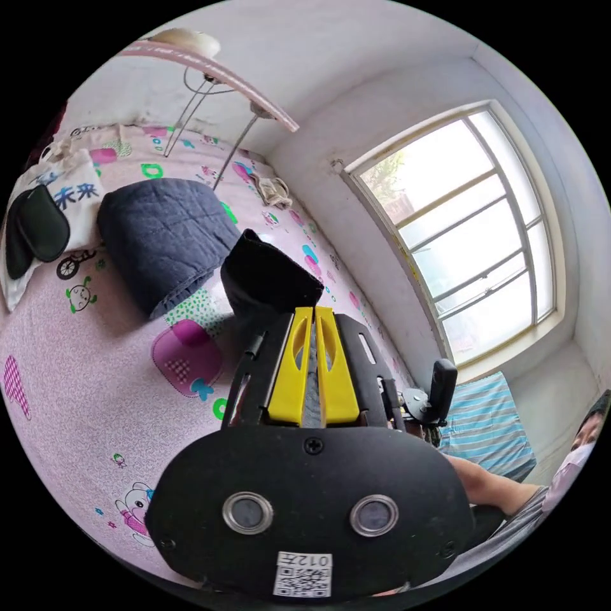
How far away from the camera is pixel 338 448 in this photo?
46 millimetres

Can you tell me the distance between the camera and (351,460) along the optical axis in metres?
0.042

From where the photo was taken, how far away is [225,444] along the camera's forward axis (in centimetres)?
4.5

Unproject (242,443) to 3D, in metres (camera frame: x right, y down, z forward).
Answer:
(-0.021, 0.044, 0.046)

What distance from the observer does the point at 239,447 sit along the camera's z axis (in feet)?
0.148

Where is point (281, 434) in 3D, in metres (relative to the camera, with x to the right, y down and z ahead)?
(-0.009, 0.041, 0.050)

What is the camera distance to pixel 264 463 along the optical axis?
4.2cm

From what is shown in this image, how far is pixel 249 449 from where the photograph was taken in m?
0.045

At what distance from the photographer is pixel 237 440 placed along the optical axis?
1.85 inches

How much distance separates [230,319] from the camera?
0.494 meters

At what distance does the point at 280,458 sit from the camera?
4.3 cm
